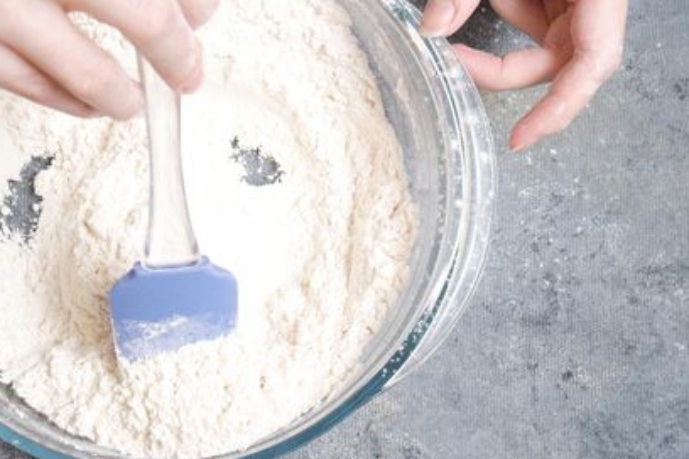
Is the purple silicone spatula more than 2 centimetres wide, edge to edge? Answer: Yes.
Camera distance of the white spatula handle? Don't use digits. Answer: Sixty centimetres.
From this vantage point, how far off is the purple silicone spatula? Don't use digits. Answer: Sixty-two centimetres.
